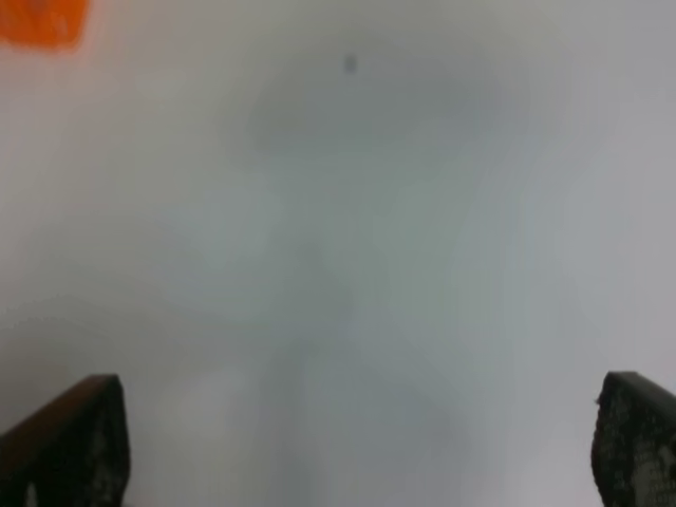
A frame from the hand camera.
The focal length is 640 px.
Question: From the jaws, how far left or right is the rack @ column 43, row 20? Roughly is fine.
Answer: Compared with the fingertips, the rack @ column 43, row 20 sits off to the side by 6 inches to the left.

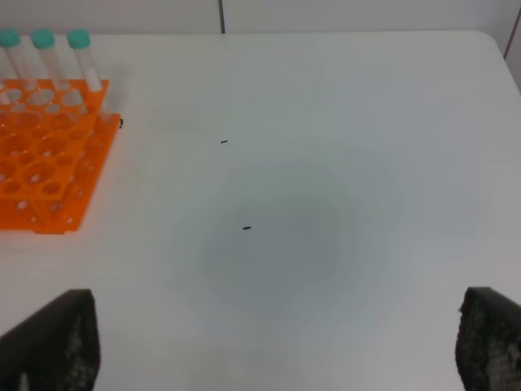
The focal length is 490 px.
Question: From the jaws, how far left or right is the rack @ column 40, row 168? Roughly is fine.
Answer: Compared with the fingertips, the rack @ column 40, row 168 sits off to the side by 8 inches to the left.

